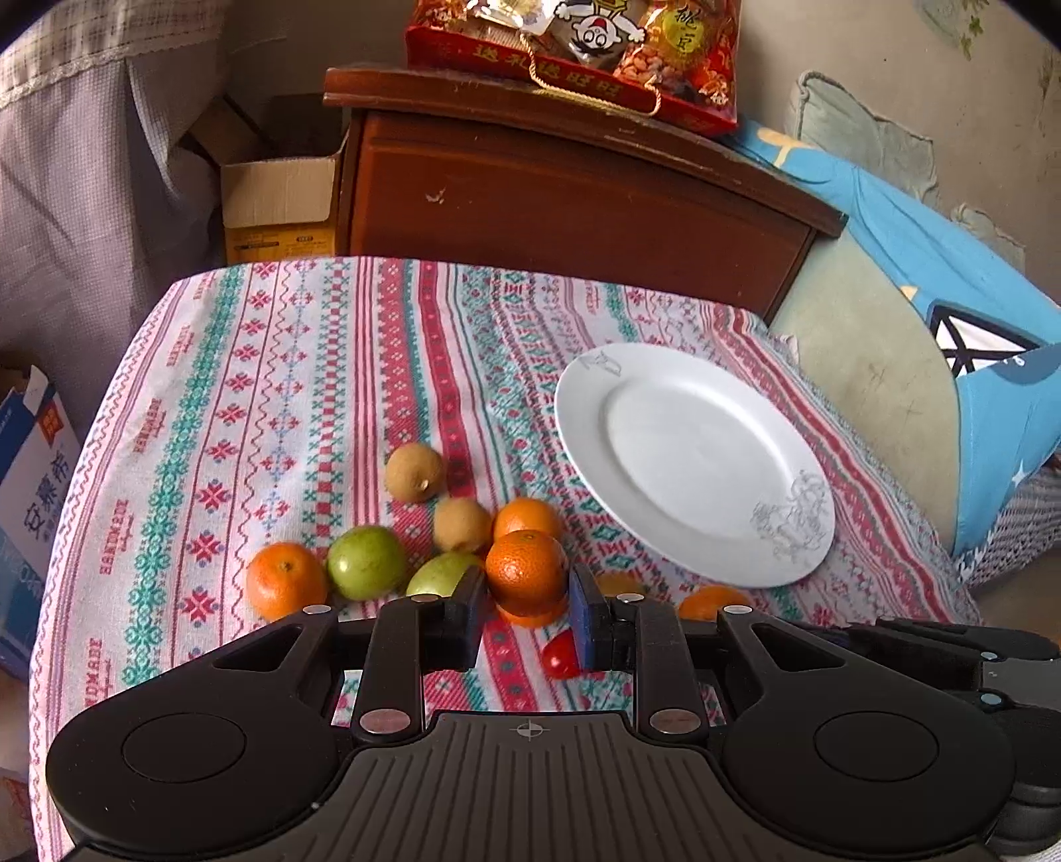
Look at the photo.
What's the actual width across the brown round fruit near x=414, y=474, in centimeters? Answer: Close to 2.8 cm.
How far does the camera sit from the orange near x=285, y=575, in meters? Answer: 0.165 m.
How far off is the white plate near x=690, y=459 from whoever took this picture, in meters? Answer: Somewhere near 0.306 m.
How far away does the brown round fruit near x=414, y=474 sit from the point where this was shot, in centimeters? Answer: 22.3 cm from the camera.
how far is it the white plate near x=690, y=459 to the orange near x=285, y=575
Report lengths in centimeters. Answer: ~24.3 cm
